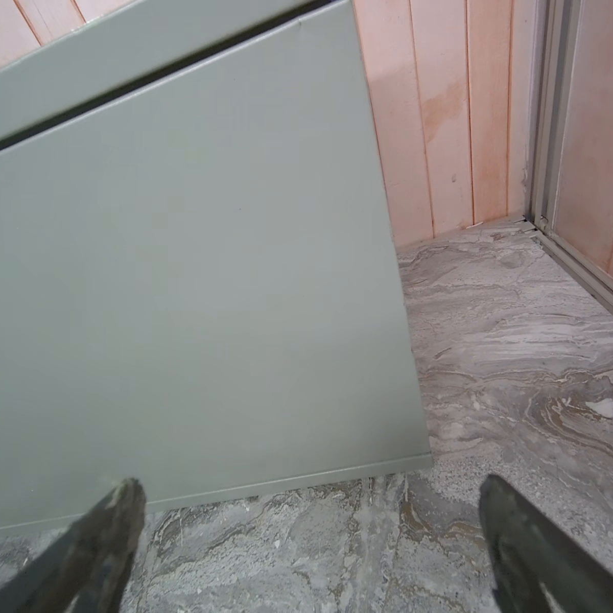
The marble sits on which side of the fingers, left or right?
right

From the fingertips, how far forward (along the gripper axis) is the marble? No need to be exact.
about 18 centimeters

